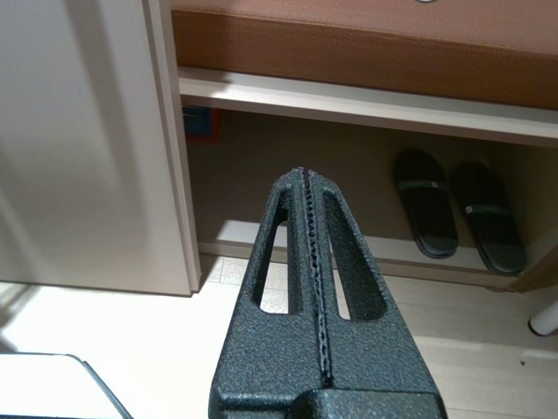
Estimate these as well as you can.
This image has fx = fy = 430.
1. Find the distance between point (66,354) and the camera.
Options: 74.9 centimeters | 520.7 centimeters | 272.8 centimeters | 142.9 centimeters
74.9 centimeters
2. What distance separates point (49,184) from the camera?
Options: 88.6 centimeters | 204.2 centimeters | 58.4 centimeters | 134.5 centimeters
58.4 centimeters
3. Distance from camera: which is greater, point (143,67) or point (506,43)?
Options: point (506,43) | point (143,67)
point (506,43)
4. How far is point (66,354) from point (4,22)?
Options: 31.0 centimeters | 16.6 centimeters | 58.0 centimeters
58.0 centimeters
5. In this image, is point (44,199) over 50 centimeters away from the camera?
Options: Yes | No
Yes
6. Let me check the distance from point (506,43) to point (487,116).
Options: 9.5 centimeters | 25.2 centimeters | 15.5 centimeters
9.5 centimeters
